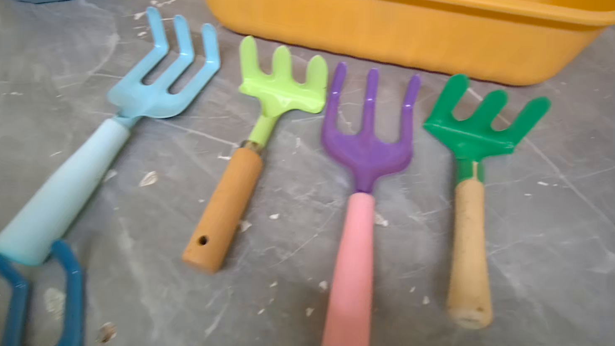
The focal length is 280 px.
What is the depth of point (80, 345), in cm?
16.3
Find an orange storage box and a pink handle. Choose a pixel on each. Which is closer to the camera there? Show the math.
Orange storage box: at (496, 18), depth ~ 20.5 cm
Pink handle: at (346, 337), depth ~ 15.2 cm
Comparison: 15.2 < 20.5
Closer: pink handle
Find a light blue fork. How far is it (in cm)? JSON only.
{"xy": [39, 225], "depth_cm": 17.4}
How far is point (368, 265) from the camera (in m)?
0.171
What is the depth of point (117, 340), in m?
0.166
